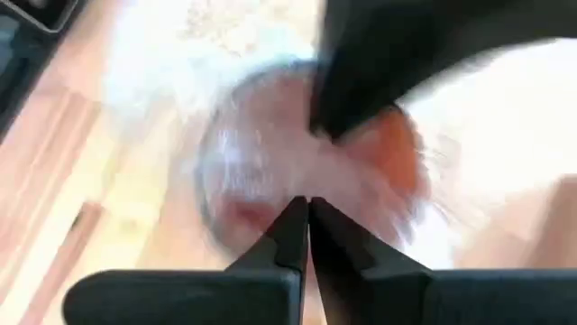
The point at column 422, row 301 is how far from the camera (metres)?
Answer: 0.037 m
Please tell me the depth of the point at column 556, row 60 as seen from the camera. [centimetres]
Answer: 21.1 cm
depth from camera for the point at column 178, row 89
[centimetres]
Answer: 18.0 cm
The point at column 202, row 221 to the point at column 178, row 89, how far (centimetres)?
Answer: 8.3 cm
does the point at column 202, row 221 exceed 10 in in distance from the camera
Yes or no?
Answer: No
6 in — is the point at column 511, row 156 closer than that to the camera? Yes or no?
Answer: No
